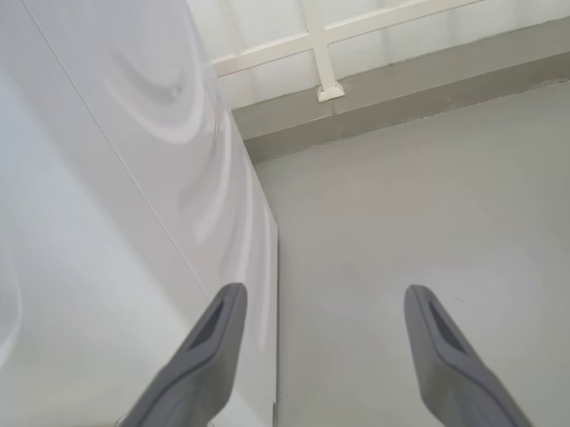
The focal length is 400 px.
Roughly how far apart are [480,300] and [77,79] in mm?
544

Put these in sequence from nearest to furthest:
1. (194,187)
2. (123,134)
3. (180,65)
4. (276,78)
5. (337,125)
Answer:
(123,134) → (194,187) → (180,65) → (337,125) → (276,78)

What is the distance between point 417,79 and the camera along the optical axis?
109.1 centimetres

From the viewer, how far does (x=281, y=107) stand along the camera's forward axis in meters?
1.221

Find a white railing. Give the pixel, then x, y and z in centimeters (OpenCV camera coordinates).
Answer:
(444, 3), at (40.7, -53.3, 105.3)

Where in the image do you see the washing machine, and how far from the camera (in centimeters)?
(77, 183), 26.5 centimeters

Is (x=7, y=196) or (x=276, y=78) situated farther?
(x=276, y=78)

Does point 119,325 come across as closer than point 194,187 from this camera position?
Yes

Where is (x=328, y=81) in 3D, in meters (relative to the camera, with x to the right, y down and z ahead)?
(0.117, -0.355, 1.127)

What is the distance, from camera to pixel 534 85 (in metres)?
0.999

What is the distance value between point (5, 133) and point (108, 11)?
6.41 inches

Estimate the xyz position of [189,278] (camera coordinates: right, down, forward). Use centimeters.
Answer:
(-8.7, 6.0, 36.8)

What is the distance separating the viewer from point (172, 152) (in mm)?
408

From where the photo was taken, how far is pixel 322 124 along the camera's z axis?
3.539 ft

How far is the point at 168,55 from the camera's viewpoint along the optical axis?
47.3 cm

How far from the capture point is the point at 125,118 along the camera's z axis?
13.21 inches

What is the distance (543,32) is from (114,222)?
126.6 cm

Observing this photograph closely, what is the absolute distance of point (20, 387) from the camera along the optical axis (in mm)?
387

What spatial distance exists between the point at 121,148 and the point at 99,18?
0.108m
